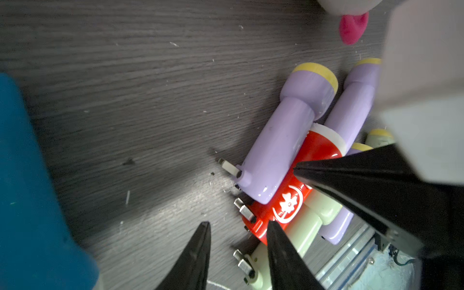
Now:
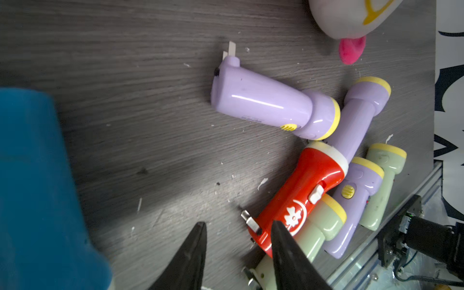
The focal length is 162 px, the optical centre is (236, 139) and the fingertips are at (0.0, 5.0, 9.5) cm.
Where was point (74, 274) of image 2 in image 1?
[52, 276]
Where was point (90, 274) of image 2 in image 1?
[73, 274]
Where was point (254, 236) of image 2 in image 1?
[248, 224]
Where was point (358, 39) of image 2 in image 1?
[360, 16]
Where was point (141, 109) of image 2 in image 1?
[124, 94]
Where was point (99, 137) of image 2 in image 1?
[76, 125]
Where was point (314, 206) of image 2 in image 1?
[310, 190]
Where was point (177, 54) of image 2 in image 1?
[162, 32]
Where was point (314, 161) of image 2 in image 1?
[312, 146]
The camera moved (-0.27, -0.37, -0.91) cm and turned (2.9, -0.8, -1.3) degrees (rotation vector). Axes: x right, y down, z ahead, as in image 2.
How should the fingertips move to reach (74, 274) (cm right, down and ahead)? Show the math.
In image 1: (52, 276)
Lens distortion: small
Corrected for the turn = (52, 276) rotated by (-2.9, 0.8, 1.3) degrees = (46, 284)
Shift in x = 46 - 74 = -28 px
Pixels from centre = 46 - 236 = -190 px
Depth = (focal length · move right - pixels from centre · move ahead) / shift = (162 · (-0.27) - (-190) · (-0.91)) / (-28) = (-43.74 - 172.9) / (-28) = -216.64 / (-28) = 7.7 cm
Right of the camera ≈ -7.7 cm
Down from the camera ≈ 6.1 cm
Offset = (right, down, depth) - fingertips = (-7.7, 6.1, 7.7) - (0.0, 5.0, 9.5) = (-7.7, 1.1, -1.8) cm
Is that point where the fingertips would close? no
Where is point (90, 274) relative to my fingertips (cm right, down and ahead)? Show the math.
In image 1: (73, 274)
Lens distortion: small
Corrected for the turn = (73, 274) rotated by (-2.9, 0.8, 1.3) degrees = (67, 283)
Shift in x = 67 - 90 = -23 px
Pixels from centre = 67 - 236 = -169 px
Depth = (focal length · move right - pixels from centre · move ahead) / shift = (162 · (-0.27) - (-169) · (-0.91)) / (-23) = (-43.74 - 153.79) / (-23) = -197.53 / (-23) = 8.6 cm
Right of the camera ≈ -7.7 cm
Down from the camera ≈ 6.7 cm
Offset = (right, down, depth) - fingertips = (-7.7, 6.7, 8.6) - (0.0, 5.0, 9.5) = (-7.7, 1.7, -0.9) cm
Is that point where the fingertips would close? no
